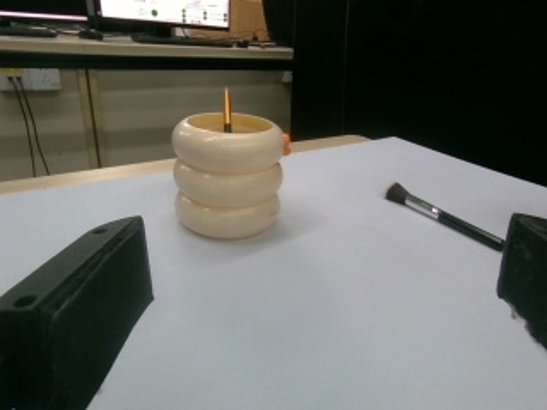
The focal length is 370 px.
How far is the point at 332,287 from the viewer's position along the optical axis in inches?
11.51

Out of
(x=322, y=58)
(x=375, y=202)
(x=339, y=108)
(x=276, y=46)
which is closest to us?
(x=375, y=202)

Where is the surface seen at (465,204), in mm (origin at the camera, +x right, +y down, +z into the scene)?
(243, -1, 457)

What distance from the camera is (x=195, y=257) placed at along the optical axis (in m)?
0.319

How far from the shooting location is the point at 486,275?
1.050 ft

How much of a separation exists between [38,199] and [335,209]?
12.44 inches

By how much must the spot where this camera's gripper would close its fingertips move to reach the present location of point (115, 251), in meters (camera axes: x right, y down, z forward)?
(-0.046, 0.002, -0.036)

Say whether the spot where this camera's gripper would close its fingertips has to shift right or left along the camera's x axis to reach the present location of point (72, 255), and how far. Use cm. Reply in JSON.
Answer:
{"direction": "left", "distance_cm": 5.2}

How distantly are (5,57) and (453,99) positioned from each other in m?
1.296

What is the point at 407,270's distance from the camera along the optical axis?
1.049ft

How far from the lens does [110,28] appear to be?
5.347 ft

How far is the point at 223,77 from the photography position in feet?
5.546

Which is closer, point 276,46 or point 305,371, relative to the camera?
point 305,371

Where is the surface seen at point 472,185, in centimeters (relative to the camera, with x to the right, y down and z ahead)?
(28.6, -2.8, 51.9)

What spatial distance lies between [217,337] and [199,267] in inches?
3.10

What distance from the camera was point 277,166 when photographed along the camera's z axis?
34.5 cm

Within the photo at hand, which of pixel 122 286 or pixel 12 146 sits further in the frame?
pixel 12 146

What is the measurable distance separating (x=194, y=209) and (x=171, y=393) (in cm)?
16.6

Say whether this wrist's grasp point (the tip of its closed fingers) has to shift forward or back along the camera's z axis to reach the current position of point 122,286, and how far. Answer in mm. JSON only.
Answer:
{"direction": "back", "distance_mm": 34}

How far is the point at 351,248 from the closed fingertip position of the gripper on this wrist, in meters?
0.243

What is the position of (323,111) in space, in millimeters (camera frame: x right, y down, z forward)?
(218, -400, 1588)

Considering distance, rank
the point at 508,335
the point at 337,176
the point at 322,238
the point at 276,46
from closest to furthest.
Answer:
1. the point at 508,335
2. the point at 322,238
3. the point at 337,176
4. the point at 276,46

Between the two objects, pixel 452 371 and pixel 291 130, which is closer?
pixel 452 371

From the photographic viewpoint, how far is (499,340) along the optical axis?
250 millimetres

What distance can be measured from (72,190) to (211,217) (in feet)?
0.617

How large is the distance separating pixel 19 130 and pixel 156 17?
0.779 meters

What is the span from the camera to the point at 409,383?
0.706ft
